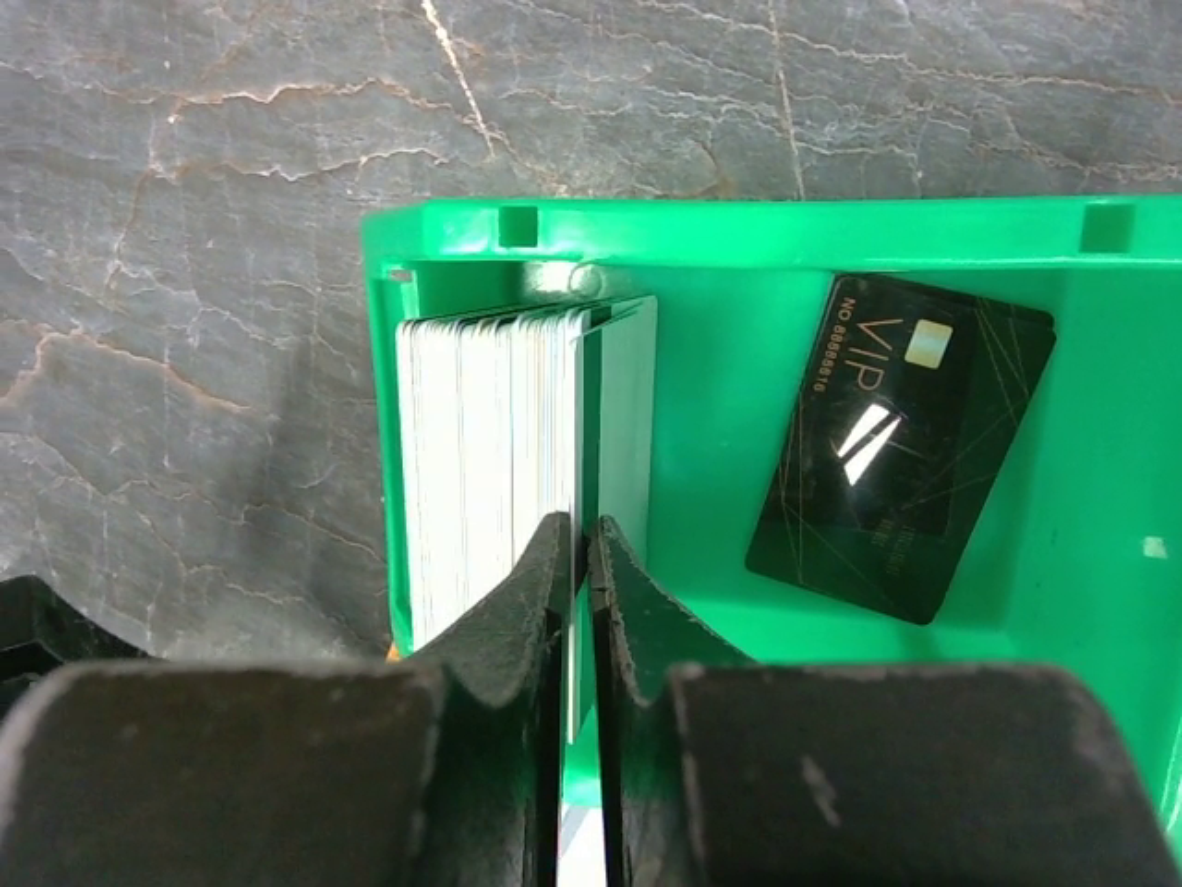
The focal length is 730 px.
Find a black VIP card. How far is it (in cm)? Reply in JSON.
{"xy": [920, 377], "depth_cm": 18.0}
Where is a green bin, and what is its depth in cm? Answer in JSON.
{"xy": [1068, 577], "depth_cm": 17.1}
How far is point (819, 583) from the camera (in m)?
0.202
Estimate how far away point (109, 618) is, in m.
0.276
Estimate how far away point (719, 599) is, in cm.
21.3
